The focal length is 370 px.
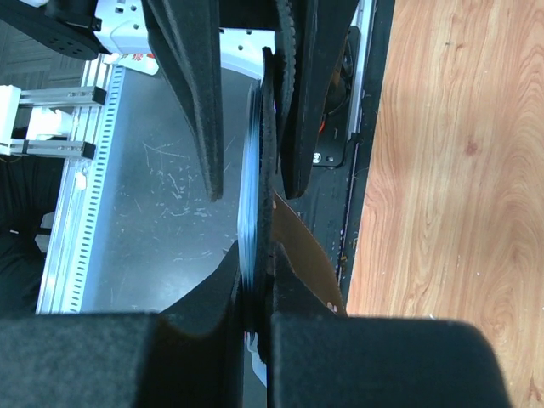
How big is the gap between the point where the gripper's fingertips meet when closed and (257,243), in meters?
0.051

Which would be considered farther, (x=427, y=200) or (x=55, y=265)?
(x=55, y=265)

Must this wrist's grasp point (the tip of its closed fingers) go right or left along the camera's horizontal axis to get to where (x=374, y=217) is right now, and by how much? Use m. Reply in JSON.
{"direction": "right", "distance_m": 0.133}

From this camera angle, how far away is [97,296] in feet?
2.140

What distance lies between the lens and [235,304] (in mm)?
87

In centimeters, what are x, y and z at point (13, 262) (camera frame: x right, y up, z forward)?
(-57.2, -12.9, 80.6)

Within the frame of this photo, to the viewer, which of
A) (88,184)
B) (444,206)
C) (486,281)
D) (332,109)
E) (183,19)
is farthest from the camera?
(88,184)

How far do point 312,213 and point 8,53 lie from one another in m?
2.876

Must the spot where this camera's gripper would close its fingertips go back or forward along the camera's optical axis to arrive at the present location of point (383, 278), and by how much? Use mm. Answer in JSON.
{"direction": "forward", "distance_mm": 295}

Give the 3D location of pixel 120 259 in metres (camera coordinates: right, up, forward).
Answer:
(-0.265, -0.097, 0.639)

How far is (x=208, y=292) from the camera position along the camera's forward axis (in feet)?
0.298

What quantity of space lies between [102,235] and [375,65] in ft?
1.775

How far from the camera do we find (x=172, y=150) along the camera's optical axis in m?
0.619

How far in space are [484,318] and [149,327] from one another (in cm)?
44.7

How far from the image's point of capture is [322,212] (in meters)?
0.491

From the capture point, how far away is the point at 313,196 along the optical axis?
0.499 meters

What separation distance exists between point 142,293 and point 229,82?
1.233 ft

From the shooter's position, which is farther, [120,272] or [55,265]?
[55,265]

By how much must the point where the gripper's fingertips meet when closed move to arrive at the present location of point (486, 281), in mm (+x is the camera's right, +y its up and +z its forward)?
(240, -67, 247)

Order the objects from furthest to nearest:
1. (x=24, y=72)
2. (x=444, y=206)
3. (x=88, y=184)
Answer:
(x=24, y=72) > (x=88, y=184) > (x=444, y=206)

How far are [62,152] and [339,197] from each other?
0.554m

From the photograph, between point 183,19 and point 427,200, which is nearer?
point 183,19

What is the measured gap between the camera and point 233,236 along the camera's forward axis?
54.2 centimetres

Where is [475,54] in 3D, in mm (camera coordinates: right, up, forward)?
(245, 179, 432)

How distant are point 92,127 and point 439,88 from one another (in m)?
0.620

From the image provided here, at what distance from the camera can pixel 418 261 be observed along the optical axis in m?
0.429

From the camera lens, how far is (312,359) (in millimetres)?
31
